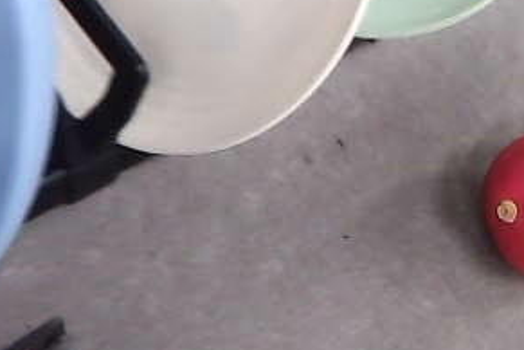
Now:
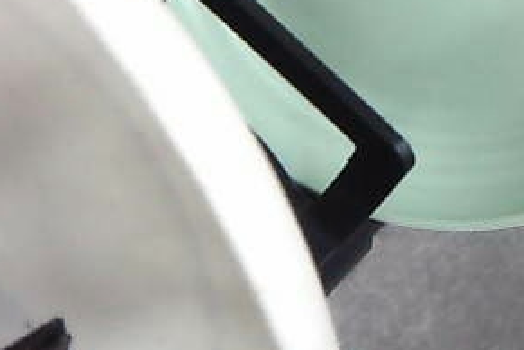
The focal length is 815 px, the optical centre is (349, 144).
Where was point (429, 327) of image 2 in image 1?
[357, 114]
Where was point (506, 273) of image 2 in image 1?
[404, 102]
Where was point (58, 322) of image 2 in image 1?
on the gripper
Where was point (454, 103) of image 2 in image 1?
out of view
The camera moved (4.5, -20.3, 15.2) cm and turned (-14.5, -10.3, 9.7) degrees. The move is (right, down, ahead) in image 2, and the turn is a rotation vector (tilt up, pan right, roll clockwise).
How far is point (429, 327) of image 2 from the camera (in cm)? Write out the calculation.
In image 1: (357, 114)
Lens distortion: small
With the camera's turn undone = (357, 114) rotated by (14.5, 10.3, -9.7) degrees = (485, -115)
Shift in y = -115 - 327 = -442 px
Pixels from centre = -115 - 144 = -259 px
Depth = (focal length * move down - pixels from centre * move ahead) / shift = (815 * (-20.3) - (-259) * 15.2) / (-442) = (-16544.5 - (-3936.8)) / (-442) = -12607.7 / (-442) = 28.5 cm
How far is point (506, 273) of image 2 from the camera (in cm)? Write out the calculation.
In image 1: (404, 102)
Lens distortion: small
With the camera's turn undone = (404, 102) rotated by (14.5, 10.3, -9.7) degrees = (534, -139)
Shift in y = -139 - 273 = -412 px
Pixels from centre = -139 - 144 = -283 px
Depth = (focal length * move down - pixels from centre * move ahead) / shift = (815 * (-20.3) - (-283) * 15.2) / (-412) = (-16544.5 - (-4301.6)) / (-412) = -12242.9 / (-412) = 29.7 cm
